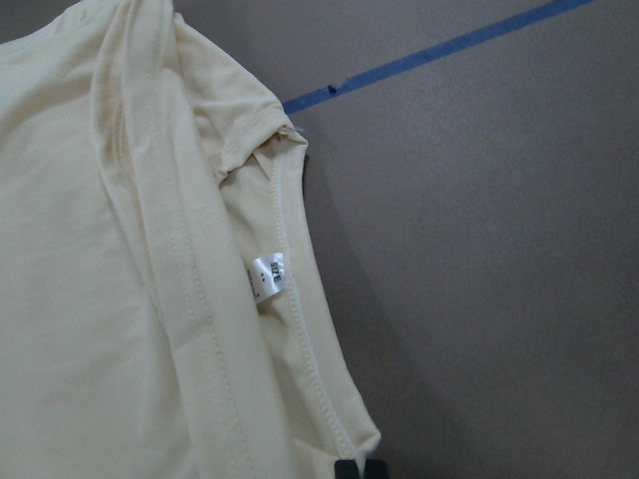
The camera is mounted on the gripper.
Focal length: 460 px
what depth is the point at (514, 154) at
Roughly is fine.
23 cm
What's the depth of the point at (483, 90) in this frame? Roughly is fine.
25 cm
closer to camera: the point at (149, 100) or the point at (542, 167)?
The point at (542, 167)
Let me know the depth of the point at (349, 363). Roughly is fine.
20 cm
